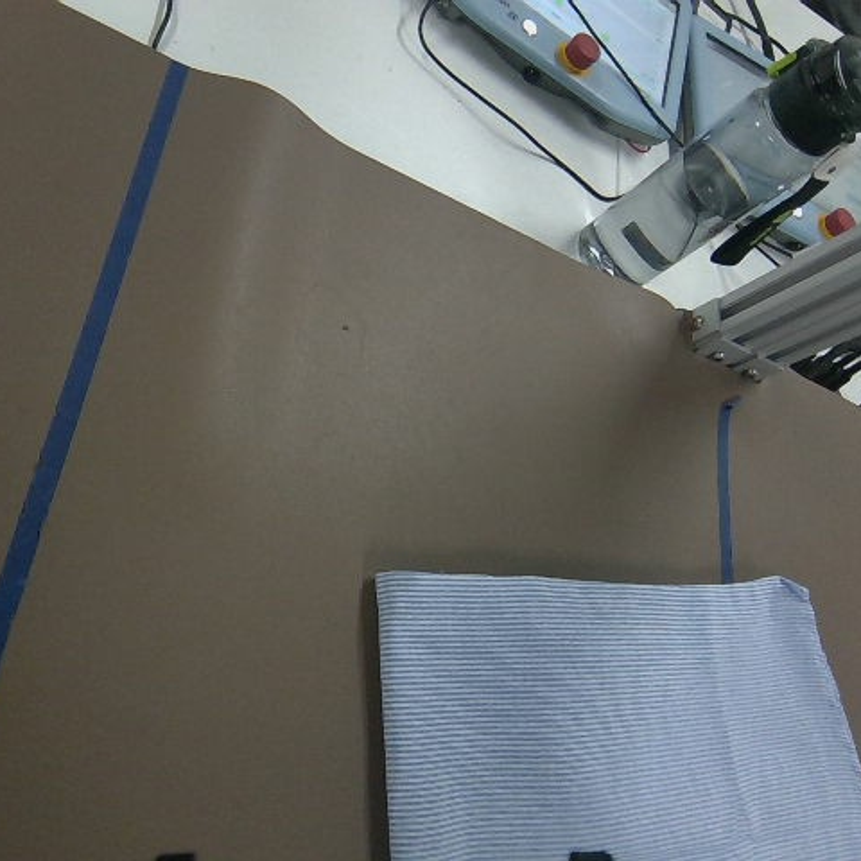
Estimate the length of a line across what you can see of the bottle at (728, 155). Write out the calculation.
Actual span ≈ 6.4 cm
Edges: (709, 131), (765, 202)
Span in the image = sqrt((765 - 709)^2 + (202 - 131)^2) = 90 px
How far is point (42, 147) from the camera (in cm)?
39.1
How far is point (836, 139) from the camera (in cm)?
53.5
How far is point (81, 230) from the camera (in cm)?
38.6
